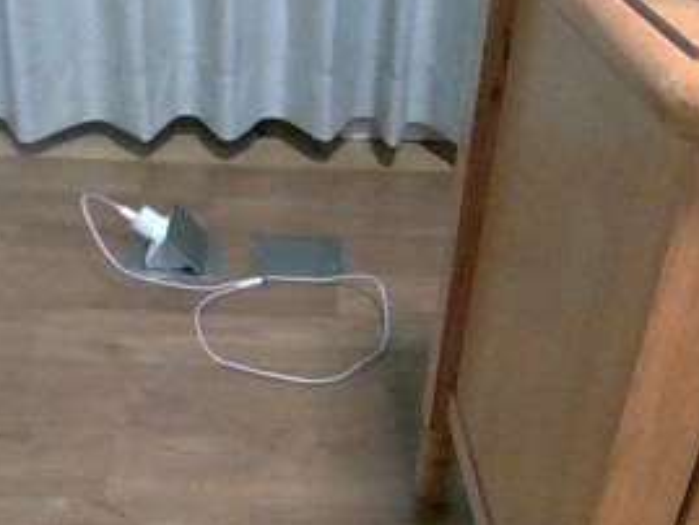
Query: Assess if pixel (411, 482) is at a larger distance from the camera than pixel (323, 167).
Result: No.
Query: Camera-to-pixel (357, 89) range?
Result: 1.677 metres.
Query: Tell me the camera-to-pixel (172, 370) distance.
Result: 1.126 metres.
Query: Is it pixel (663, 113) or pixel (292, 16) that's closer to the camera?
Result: Pixel (663, 113).
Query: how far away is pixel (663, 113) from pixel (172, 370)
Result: 0.836 metres.
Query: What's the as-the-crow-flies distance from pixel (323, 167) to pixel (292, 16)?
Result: 0.240 metres.
